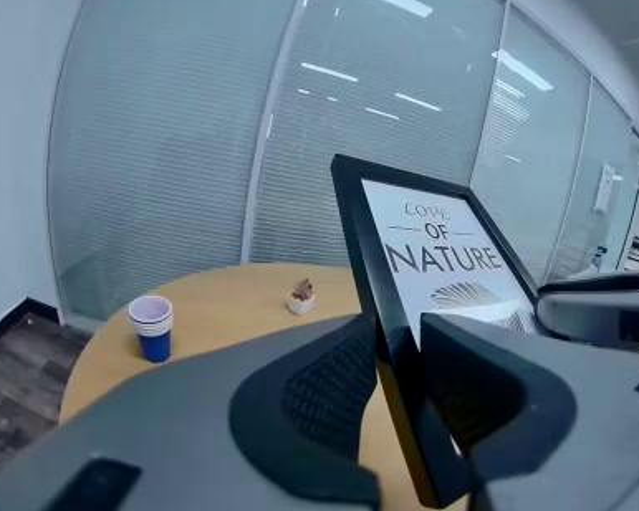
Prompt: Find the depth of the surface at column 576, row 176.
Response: 122.8cm

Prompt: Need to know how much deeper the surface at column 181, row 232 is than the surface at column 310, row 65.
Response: 25.7cm

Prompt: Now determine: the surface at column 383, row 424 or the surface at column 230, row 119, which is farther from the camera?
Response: the surface at column 230, row 119

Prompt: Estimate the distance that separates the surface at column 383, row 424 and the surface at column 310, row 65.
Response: 122.7cm

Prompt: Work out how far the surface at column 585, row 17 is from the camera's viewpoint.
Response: 63.2cm

